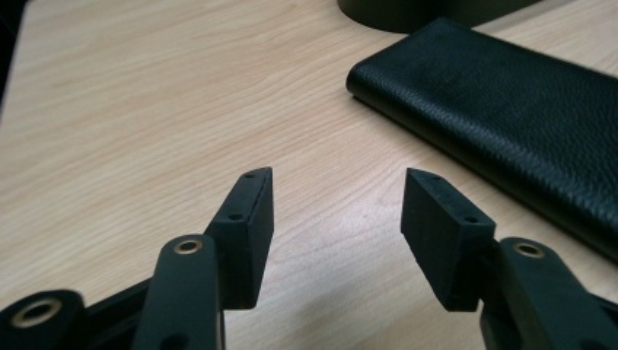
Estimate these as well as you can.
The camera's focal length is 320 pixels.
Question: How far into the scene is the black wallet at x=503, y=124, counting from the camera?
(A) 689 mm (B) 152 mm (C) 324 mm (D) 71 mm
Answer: B

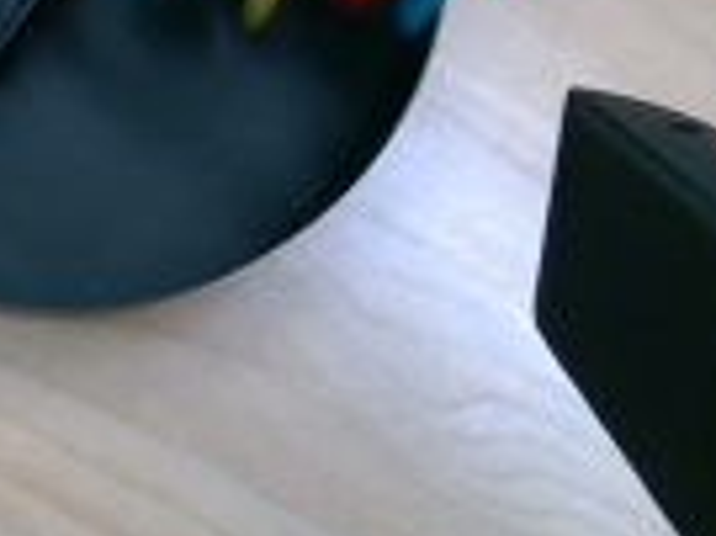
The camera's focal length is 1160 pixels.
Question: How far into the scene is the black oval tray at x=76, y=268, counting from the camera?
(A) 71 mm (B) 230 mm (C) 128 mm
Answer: B

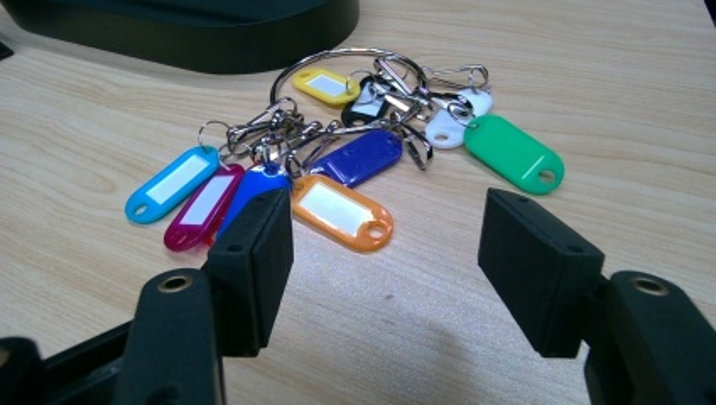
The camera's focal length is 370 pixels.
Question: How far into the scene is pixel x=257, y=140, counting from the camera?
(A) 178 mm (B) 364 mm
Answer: A

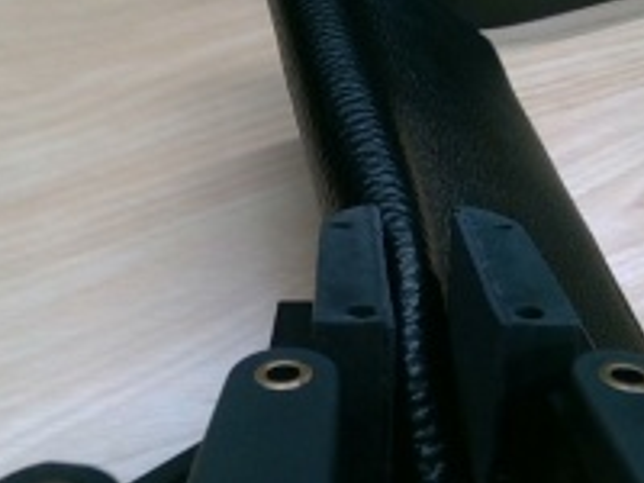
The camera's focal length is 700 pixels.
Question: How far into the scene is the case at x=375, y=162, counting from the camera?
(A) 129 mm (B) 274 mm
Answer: A

